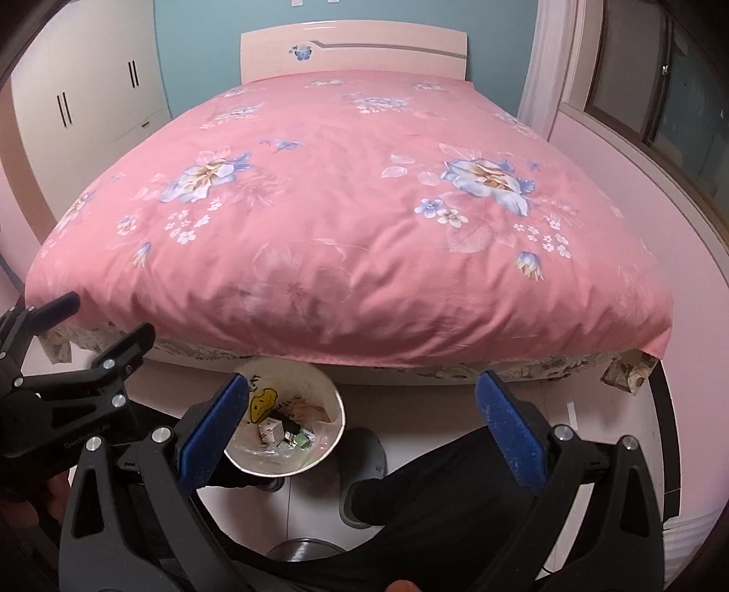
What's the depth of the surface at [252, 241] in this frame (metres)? 0.351
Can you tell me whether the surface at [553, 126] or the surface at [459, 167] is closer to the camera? surface at [459, 167]
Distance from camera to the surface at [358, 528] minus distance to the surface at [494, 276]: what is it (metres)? 0.184
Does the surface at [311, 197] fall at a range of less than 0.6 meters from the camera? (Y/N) Y.
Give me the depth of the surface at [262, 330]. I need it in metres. 0.369
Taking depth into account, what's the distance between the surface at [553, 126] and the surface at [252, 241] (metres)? 2.145
